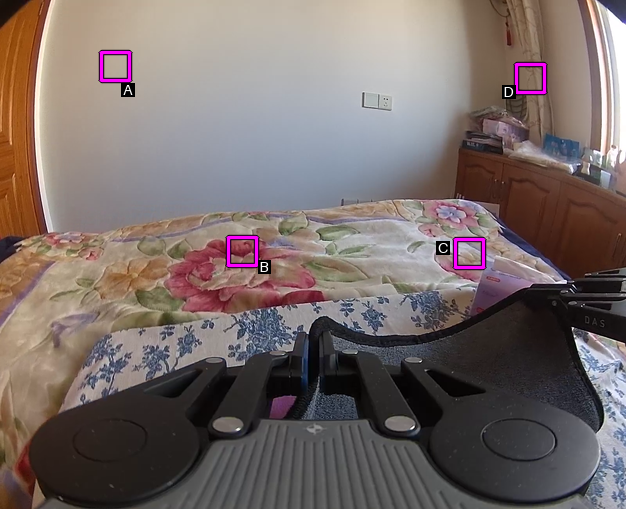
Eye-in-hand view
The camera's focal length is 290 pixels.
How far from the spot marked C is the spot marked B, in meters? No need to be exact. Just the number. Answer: 0.52
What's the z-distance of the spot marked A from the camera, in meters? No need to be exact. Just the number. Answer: 0.95
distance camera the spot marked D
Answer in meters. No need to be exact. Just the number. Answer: 1.05
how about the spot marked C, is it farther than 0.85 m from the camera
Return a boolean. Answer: False
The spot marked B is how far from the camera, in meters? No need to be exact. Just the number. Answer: 0.59
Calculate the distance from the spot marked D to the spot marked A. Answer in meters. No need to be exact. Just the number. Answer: 2.28
